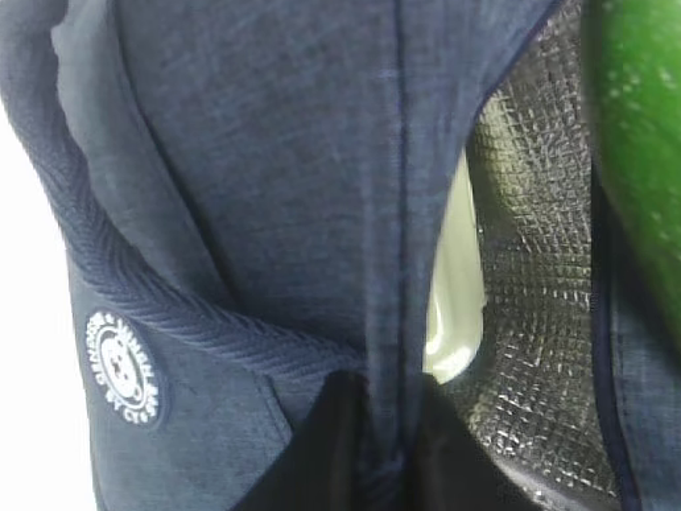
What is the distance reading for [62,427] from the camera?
0.248 m

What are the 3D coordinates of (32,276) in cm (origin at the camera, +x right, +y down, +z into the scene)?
(-11.2, 0.8, 24.4)

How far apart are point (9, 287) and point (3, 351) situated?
23mm

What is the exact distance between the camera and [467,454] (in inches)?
3.47

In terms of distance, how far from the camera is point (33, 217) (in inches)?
9.61

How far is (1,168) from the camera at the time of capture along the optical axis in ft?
0.791

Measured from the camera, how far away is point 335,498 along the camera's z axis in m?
0.079

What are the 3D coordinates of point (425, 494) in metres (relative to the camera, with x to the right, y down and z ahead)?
(0.011, 0.030, 0.082)

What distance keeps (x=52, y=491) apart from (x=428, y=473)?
21.0 cm

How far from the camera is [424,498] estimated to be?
3.23 inches

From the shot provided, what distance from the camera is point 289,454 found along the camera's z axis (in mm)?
90

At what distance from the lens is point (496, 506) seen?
2.99 inches

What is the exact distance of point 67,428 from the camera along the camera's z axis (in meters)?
0.248

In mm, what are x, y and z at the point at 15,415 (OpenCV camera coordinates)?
(-117, 58, 243)
